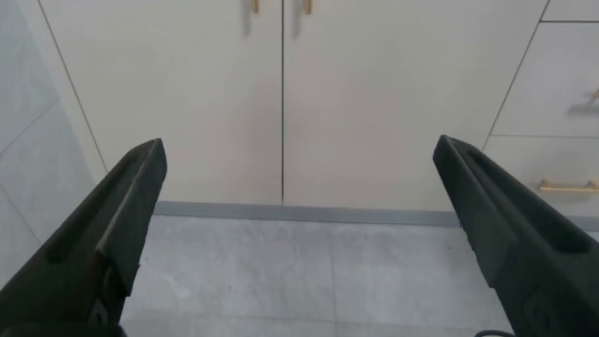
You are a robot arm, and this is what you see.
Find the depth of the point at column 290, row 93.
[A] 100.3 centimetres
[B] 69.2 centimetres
[B]
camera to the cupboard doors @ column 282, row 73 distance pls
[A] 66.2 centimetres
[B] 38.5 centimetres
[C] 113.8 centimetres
[A]
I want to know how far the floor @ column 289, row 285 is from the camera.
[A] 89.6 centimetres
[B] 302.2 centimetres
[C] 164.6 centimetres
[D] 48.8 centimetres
[A]
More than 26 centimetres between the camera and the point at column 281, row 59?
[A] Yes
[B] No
[A]
